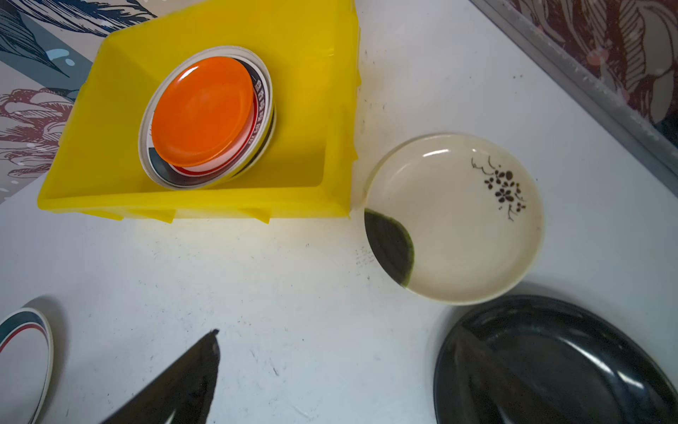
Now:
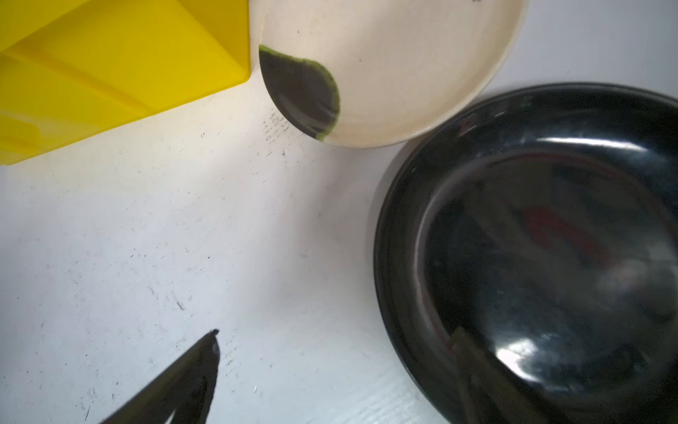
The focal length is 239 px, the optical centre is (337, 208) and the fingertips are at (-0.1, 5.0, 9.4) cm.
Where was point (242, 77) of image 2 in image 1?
[341, 214]
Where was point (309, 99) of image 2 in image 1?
[394, 250]
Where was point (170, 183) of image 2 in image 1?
[277, 274]
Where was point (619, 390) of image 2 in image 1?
out of view
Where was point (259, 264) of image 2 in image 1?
[343, 355]
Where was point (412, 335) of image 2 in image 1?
out of view
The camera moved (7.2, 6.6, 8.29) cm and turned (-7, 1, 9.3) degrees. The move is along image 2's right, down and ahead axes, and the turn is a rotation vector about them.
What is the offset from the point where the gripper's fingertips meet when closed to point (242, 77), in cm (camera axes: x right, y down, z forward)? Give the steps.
Match in image 1: (341, 214)
Lens distortion: small, but non-square pixels can throw off triangulation
Depth by eye ~ 17.4 cm
Right of the camera ~ -7.0 cm
Down from the camera ~ -8.9 cm
Offset = (right, down, depth) - fingertips = (-7.0, -8.9, 17.4) - (-0.1, 5.0, 9.4) = (-6.9, -13.9, 8.0) cm
Is that point where the fingertips would close? no
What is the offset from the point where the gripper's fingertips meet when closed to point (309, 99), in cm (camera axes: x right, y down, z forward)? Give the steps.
Match in image 1: (394, 250)
Lens distortion: small, but non-square pixels can throw off triangulation
Depth by eye ~ 15.1 cm
Right of the camera ~ -1.8 cm
Down from the camera ~ -6.5 cm
Offset = (right, down, depth) - fingertips = (-1.8, -6.5, 15.1) - (-0.1, 5.0, 9.4) = (-1.7, -11.5, 5.7) cm
Is that point where the fingertips would close? no
